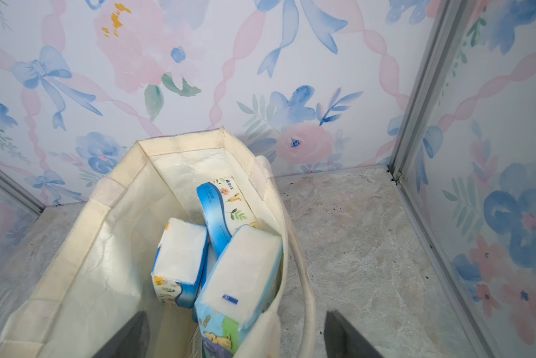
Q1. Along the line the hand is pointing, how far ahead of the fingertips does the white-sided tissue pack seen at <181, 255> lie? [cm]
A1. 19.3

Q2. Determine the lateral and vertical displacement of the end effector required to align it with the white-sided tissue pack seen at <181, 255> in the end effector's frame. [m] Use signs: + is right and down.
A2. [-0.090, 0.129]

